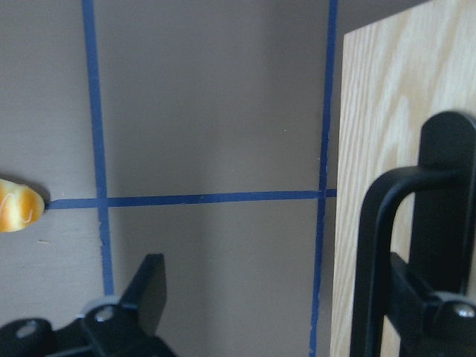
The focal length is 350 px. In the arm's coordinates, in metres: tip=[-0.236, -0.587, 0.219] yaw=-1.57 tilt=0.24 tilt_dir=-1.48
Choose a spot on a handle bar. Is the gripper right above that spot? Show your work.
Handle bar: at (375, 253)
Where the gripper would land: (209, 177)
Error right in the image ≈ 0.030 m
Error up in the image ≈ 0.015 m, after correcting for the viewing angle (in raw pixels, the point is below the landing spot)
Image right, in the arm's axes = (cos(yaw), sin(yaw)) = (cos(-1.57), sin(-1.57)) = (0.001, -1.000)
Image up, in the arm's axes = (-sin(yaw), cos(yaw)) = (1.000, 0.001)
Move = error right × image right + error up × image up = 0.030 × (0.001, -1.000) + 0.015 × (1.000, 0.001) = (0.015, -0.030) m
Goal = tip + move = (-0.236, -0.587) + (0.015, -0.030) = (-0.221, -0.617) m
Distance to move = √(0.015² + (-0.030)²) = 0.034 m
Lined up (within 0.02 m)? 0.034 ≥ 0.02, so no
